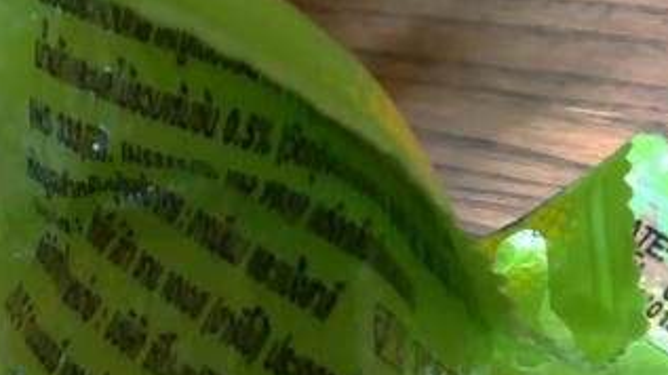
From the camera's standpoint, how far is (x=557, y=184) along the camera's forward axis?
0.536 ft

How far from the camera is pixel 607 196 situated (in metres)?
0.101

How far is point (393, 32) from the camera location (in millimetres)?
137

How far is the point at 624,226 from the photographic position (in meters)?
0.099

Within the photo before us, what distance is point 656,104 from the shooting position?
153mm

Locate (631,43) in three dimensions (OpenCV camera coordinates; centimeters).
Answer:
(6.0, -2.9, 14.4)

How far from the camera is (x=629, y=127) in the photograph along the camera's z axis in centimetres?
15.6

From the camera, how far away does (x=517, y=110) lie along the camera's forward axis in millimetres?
151

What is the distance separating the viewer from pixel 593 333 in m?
0.100

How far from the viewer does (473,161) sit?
0.515 feet
